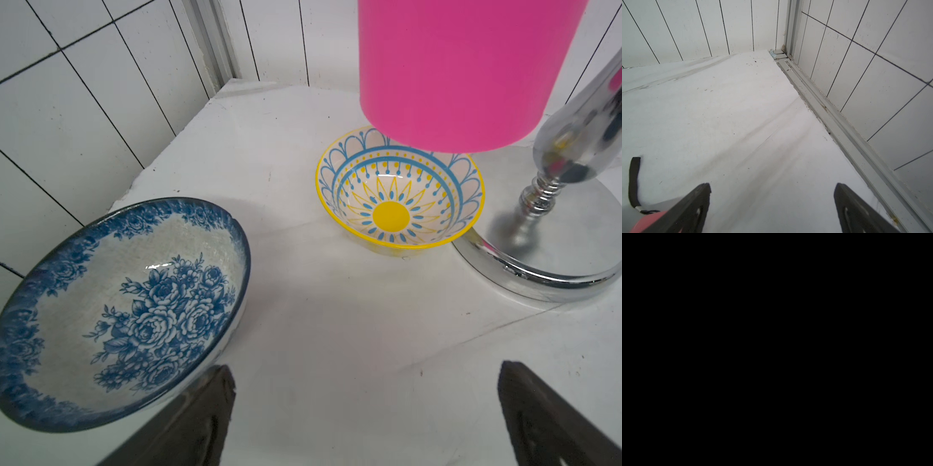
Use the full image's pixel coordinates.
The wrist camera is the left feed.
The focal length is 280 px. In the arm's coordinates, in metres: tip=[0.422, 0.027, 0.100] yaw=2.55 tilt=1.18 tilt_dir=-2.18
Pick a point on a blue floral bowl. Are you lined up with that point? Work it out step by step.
Blue floral bowl: pixel (123, 311)
Spot straight below the gripper: (347, 414)
Error right in the picture: about -0.146 m
Error up in the picture: about 0.052 m
Picture right, in the arm's axes = (cos(yaw), sin(yaw)) = (cos(2.55), sin(2.55)) = (-0.830, 0.558)
Picture up, in the arm's axes = (-sin(yaw), cos(yaw)) = (-0.558, -0.830)
Move = error right * picture right + error up * picture up = -0.146 * (-0.830, 0.558) + 0.052 * (-0.558, -0.830) = (0.092, -0.125) m
Target = tip + move = (0.422, 0.027) + (0.092, -0.125) = (0.514, -0.098) m
Length of the move = sqrt(0.092^2 + (-0.125)^2) = 0.155 m
Lined up (within 0.02 m)? 0.155 >= 0.02, so no
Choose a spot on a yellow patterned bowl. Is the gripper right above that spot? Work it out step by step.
Yellow patterned bowl: pixel (398, 195)
Spot straight below the gripper: (347, 414)
Error right in the picture: about 0.045 m
Error up in the picture: about 0.152 m
Picture right, in the arm's axes = (cos(yaw), sin(yaw)) = (cos(2.55), sin(2.55)) = (-0.830, 0.558)
Picture up, in the arm's axes = (-sin(yaw), cos(yaw)) = (-0.558, -0.830)
Move = error right * picture right + error up * picture up = 0.045 * (-0.830, 0.558) + 0.152 * (-0.558, -0.830) = (-0.122, -0.101) m
Target = tip + move = (0.422, 0.027) + (-0.122, -0.101) = (0.300, -0.074) m
Length of the move = sqrt((-0.122)^2 + (-0.101)^2) = 0.158 m
Lined up (within 0.02 m)? 0.158 >= 0.02, so no
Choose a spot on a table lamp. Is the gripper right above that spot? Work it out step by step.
Table lamp: pixel (552, 240)
Spot straight below the gripper: (347, 414)
Error right in the picture: about 0.159 m
Error up in the picture: about 0.106 m
Picture right, in the arm's axes = (cos(yaw), sin(yaw)) = (cos(2.55), sin(2.55)) = (-0.830, 0.558)
Picture up, in the arm's axes = (-sin(yaw), cos(yaw)) = (-0.558, -0.830)
Move = error right * picture right + error up * picture up = 0.159 * (-0.830, 0.558) + 0.106 * (-0.558, -0.830) = (-0.191, 0.001) m
Target = tip + move = (0.422, 0.027) + (-0.191, 0.001) = (0.231, 0.028) m
Length of the move = sqrt((-0.191)^2 + 0.001^2) = 0.191 m
Lined up (within 0.02 m)? 0.191 >= 0.02, so no
